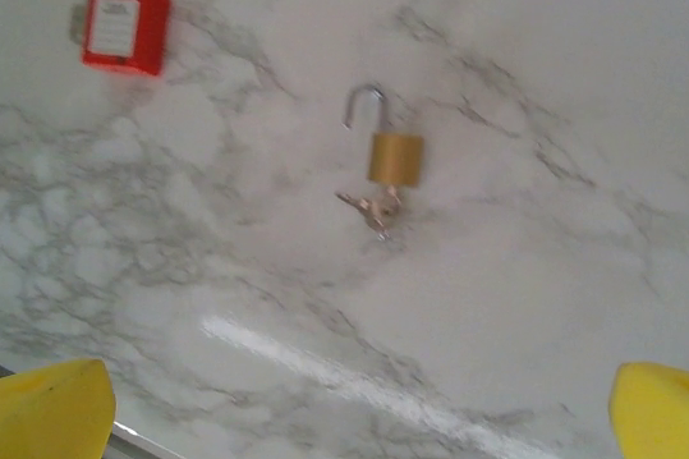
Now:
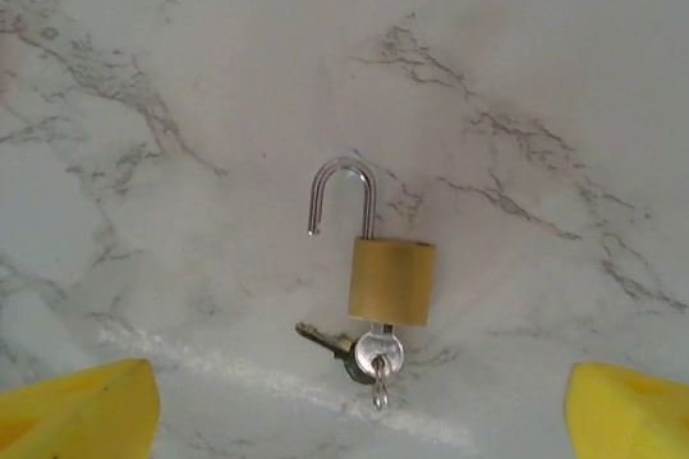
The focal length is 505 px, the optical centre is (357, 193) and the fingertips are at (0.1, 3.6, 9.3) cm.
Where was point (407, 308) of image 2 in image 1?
[402, 175]
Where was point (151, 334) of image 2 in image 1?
[250, 199]
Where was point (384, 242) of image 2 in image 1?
[390, 134]
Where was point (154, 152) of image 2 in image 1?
[258, 86]
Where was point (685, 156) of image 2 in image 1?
[591, 82]
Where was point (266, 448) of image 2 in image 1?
[314, 274]
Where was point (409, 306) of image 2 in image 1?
[404, 173]
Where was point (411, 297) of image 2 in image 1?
[406, 168]
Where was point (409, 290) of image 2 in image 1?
[404, 164]
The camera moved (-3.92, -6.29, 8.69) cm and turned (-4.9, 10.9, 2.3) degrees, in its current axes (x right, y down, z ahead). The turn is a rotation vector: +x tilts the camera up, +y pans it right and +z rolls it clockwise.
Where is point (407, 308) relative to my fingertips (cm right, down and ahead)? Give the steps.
In image 1: (402, 175)
Lens distortion: small
Without the rotation = (402, 175) rotated by (4.9, -10.9, -2.3) degrees = (304, 131)
Parallax in y = 131 − 308 = -177 px
Pixels from centre = 131 − 193 = -62 px
Depth = (focal length × move down − pixels from centre × move ahead) ÷ parallax = (505 × (-6.29) − (-62) × 8.69) ÷ (-177) = (-3176.45 − (-538.78)) ÷ (-177) = -2637.67 ÷ (-177) = 14.9 cm
Right of the camera = (x − centre x) × depth ÷ focal length = (407 − 357) × 14.9 ÷ 505 = 1.5 cm
Down from the camera = (y − centre y) × depth ÷ focal length = (308 − 193) × 14.9 ÷ 505 = 3.4 cm
From the fingertips = (right, down, depth) − fingertips = (1.5, 3.4, 14.9) − (0.1, 3.6, 9.3) = (1.4, -0.2, 5.6) cm
Between the fingers? no
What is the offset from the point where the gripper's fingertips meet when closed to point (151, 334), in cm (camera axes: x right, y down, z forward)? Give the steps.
In image 1: (250, 199)
Lens distortion: small
Without the rotation = (250, 199) rotated by (4.9, -10.9, -2.3) degrees = (143, 161)
Parallax in y = 161 − 334 = -173 px
Pixels from centre = 161 − 193 = -32 px
Depth = (focal length × move down − pixels from centre × move ahead) ÷ parallax = (505 × (-6.29) − (-32) × 8.69) ÷ (-173) = (-3176.45 − (-278.08)) ÷ (-173) = -2898.37 ÷ (-173) = 16.8 cm
Right of the camera = (x − centre x) × depth ÷ focal length = (151 − 357) × 16.8 ÷ 505 = -6.9 cm
Down from the camera = (y − centre y) × depth ÷ focal length = (334 − 193) × 16.8 ÷ 505 = 4.7 cm
From the fingertips = (right, down, depth) − fingertips = (-6.9, 4.7, 16.8) − (0.1, 3.6, 9.3) = (-7.0, 1.1, 7.5) cm
Between the fingers? no
